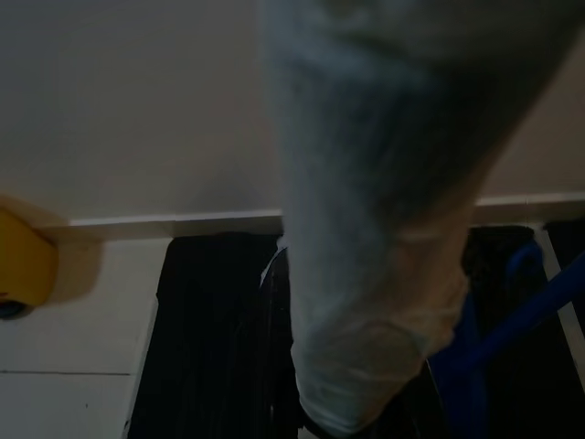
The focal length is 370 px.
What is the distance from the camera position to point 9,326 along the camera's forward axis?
0.869 meters

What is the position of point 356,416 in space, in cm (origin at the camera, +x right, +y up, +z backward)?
(1.0, -3.2, -6.1)

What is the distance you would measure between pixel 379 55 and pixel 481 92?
11 mm

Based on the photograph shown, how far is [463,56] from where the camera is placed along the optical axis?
1.44 inches

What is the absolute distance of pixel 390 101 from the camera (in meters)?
0.039

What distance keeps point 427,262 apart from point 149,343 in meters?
0.859

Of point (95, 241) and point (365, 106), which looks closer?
point (365, 106)

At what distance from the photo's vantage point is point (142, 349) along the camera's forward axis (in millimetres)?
797

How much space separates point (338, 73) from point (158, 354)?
0.851 m

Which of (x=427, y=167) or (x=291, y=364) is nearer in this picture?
(x=427, y=167)

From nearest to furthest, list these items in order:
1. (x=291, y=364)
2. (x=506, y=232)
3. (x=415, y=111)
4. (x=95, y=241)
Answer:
(x=415, y=111), (x=291, y=364), (x=506, y=232), (x=95, y=241)

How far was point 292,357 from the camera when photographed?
62mm

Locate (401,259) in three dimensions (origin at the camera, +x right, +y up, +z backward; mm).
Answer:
(13, -5, -47)

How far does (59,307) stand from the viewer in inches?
34.41

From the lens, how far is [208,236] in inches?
35.12

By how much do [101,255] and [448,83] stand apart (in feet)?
3.357

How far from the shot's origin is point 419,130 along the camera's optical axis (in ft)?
0.130

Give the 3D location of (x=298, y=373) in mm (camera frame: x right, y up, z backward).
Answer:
(0, -25, -60)

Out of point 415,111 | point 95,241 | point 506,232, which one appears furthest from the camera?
point 95,241

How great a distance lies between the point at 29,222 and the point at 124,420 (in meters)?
0.528

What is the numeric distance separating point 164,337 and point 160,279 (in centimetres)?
13.5

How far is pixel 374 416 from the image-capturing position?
62mm

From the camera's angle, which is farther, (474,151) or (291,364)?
(291,364)
